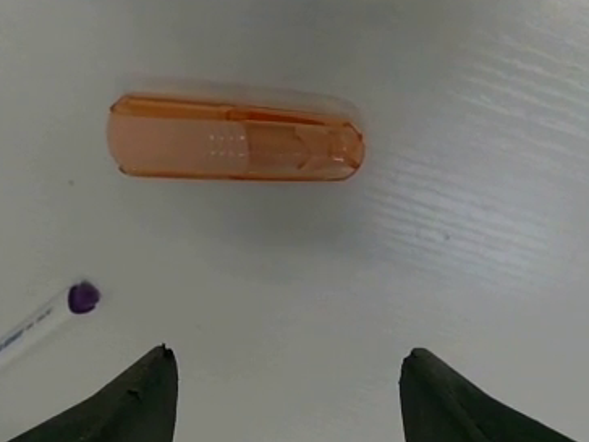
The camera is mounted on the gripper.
Looking through the camera, which side of the loose orange cylinder @ <235, 140> does the purple-ended pen @ <13, 347> sit on, left or right?
(A) left
(B) right
-> A
Scanning this photo from top to bottom, which do you reach first, the purple-ended pen @ <13, 347> or the loose orange cylinder @ <235, 140>?
(A) the loose orange cylinder
(B) the purple-ended pen
-> A
In normalised coordinates running from -1 at the right edge to +1 at the left edge, is the purple-ended pen @ <13, 347>'s horizontal coordinate negative or positive?
(A) positive
(B) negative
-> A
